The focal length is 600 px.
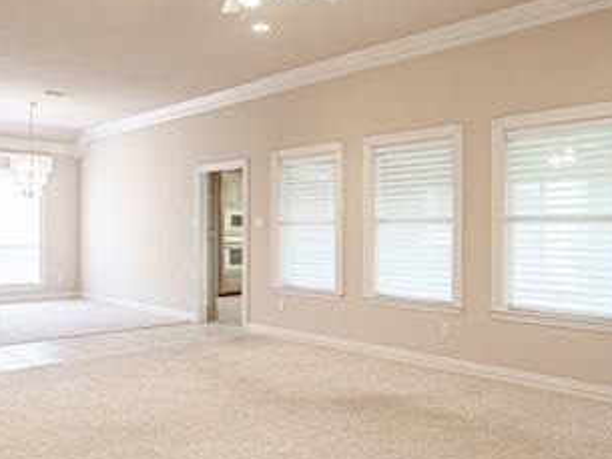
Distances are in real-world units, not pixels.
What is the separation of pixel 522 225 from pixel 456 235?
0.56 m

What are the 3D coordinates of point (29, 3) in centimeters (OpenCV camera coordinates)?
(-211, -172, 443)

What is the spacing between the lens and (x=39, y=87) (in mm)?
7048

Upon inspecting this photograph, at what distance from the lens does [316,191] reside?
21.0 ft

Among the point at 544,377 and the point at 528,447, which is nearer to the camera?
the point at 528,447

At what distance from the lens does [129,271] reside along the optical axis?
29.6 ft

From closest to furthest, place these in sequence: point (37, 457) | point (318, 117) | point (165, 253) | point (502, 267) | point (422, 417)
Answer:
point (37, 457)
point (422, 417)
point (502, 267)
point (318, 117)
point (165, 253)

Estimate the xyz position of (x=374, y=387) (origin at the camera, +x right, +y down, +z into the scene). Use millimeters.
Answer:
(518, 1218, 4633)

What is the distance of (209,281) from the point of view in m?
7.85

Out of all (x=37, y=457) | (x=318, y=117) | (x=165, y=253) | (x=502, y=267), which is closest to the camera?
(x=37, y=457)

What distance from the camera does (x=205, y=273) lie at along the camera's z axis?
7.79 meters

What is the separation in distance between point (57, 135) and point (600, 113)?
8.53 meters

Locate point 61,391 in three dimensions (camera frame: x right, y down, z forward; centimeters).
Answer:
(-184, 122, 441)

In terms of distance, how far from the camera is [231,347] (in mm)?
6134

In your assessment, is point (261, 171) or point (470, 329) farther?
point (261, 171)

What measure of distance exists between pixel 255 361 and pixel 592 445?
2.92 metres

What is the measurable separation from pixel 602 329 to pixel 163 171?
5.96m

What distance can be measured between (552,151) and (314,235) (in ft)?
8.59

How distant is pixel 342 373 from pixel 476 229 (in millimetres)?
1654

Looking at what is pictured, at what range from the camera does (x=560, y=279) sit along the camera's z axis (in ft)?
15.1

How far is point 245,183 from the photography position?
23.2 feet

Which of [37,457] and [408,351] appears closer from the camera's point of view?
[37,457]

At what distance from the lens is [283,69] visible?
6.38 meters
